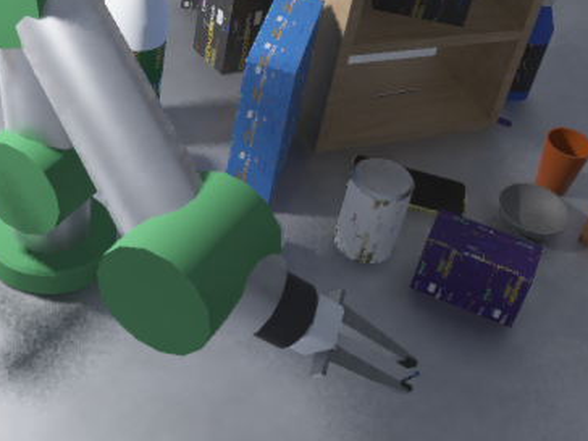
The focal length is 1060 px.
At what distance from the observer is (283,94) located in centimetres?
118.1

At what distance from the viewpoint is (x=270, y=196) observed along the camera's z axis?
1.300 metres

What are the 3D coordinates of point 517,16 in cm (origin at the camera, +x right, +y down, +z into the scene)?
(29.9, -27.2, 140.5)

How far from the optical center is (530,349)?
3.967 ft

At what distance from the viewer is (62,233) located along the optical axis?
3.691 feet

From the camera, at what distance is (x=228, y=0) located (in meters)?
1.421

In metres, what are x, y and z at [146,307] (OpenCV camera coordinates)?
(-0.121, 0.071, 0.870)

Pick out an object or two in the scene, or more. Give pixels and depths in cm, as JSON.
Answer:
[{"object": "bowl", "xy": [533, 210], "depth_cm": 138.9}]

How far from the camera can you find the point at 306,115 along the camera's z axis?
140.9 cm

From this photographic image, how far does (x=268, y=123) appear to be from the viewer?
121.1 cm

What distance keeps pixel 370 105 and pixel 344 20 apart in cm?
22.7

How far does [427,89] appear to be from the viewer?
60.29 inches
